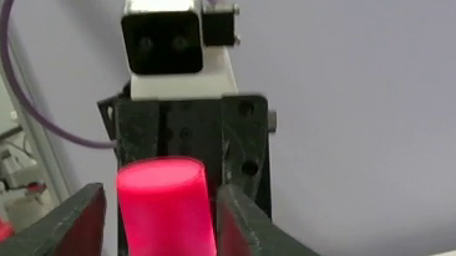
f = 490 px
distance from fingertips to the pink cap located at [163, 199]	14 mm.
